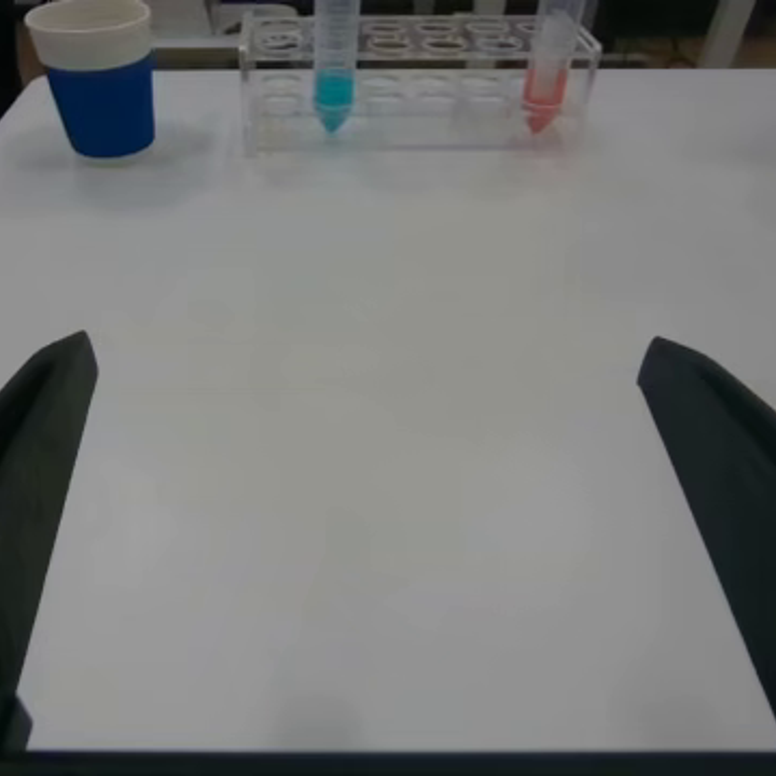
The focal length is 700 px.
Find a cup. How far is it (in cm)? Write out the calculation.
Location: (93, 35)
Opposite edges: (48, 81), (151, 77)
Size in the image = √((151 - 48)² + (81 - 77)²) = 103 px
Actual size ≈ 6.5 cm
Depth = focal length · actual size / size in the image = 700 · 6.5 / 103 = 44.2 cm
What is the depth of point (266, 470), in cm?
28.7
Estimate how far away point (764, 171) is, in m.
0.480
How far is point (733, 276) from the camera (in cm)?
38.8
